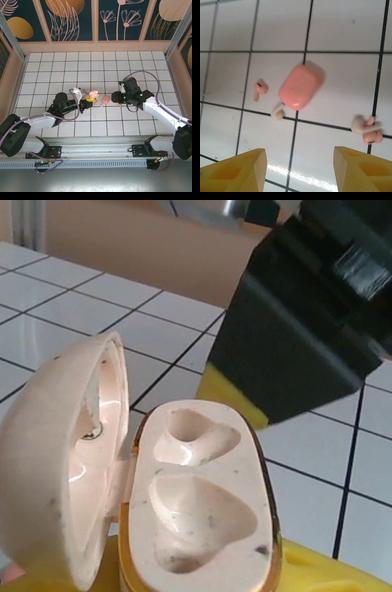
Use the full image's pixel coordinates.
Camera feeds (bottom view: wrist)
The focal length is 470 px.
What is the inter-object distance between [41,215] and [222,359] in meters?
0.718

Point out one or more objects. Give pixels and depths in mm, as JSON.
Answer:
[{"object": "open charging case", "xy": [200, 509], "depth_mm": 74}]

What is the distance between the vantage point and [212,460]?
8.8 cm

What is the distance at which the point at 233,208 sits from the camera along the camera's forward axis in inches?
7.89

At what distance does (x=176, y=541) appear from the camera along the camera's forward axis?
6.8 cm

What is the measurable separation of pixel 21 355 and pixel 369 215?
1.269 ft

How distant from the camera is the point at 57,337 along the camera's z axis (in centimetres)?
52.5

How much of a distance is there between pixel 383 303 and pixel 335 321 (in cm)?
2.1

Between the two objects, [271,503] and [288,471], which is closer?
[271,503]

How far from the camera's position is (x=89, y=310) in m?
0.599

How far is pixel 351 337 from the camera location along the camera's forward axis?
174mm

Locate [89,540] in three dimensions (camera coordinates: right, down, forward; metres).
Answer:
(-0.015, 0.020, 0.064)

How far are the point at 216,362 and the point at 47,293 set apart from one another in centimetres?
50.2

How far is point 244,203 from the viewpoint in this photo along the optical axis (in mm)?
204

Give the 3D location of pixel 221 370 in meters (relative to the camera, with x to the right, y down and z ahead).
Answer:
(0.010, -0.010, 0.179)

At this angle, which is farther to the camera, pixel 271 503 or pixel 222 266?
pixel 222 266

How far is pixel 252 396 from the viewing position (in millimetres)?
179

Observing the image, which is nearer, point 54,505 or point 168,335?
point 54,505
